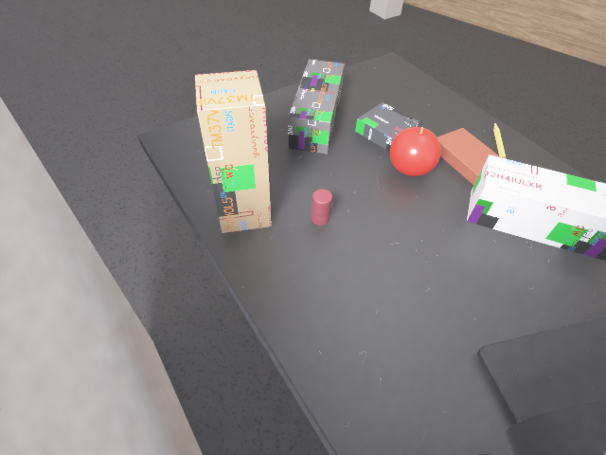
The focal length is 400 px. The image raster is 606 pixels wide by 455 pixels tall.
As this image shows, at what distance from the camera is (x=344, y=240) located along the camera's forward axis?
57.2 cm

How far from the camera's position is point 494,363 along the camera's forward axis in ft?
1.48

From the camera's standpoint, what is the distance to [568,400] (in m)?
0.43

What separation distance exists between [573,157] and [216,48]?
6.465 feet

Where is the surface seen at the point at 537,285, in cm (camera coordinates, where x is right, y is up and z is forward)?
(31.3, -7.8, 53.2)

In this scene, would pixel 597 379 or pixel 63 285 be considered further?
pixel 597 379

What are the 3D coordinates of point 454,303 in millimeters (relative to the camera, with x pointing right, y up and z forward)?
(194, -98, 511)

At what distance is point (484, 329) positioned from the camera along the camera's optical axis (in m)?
0.49

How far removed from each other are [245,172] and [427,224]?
0.930 ft

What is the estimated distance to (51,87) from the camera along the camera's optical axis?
205.0cm

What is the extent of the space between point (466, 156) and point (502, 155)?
76mm

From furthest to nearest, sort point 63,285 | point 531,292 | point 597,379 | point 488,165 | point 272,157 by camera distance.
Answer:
1. point 272,157
2. point 488,165
3. point 531,292
4. point 597,379
5. point 63,285

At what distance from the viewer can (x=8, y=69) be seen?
2147 millimetres

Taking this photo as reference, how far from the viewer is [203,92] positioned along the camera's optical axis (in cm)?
43.7

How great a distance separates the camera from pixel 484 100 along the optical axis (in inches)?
82.47

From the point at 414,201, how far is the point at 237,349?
793mm

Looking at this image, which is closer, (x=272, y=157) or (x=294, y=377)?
(x=294, y=377)

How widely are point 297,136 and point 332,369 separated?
0.39 meters

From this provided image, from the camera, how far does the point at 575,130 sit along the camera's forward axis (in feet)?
6.39

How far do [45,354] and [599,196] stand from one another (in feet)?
2.10

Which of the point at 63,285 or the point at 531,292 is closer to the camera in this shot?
the point at 63,285

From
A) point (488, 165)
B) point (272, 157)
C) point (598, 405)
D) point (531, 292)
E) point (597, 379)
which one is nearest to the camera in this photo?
point (598, 405)

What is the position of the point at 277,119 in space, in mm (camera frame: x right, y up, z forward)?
(-47, 202, 750)
